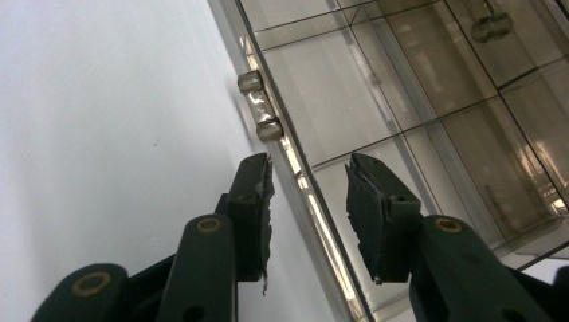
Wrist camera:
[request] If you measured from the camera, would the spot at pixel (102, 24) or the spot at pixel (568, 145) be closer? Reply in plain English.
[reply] In the comparison between the spot at pixel (102, 24) and the spot at pixel (568, 145), the closer to the camera is the spot at pixel (568, 145).
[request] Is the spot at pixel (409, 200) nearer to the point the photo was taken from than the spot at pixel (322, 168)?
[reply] yes
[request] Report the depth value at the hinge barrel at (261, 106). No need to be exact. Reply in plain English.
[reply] Along the camera's viewing axis, the hinge barrel at (261, 106) is 14 centimetres out.
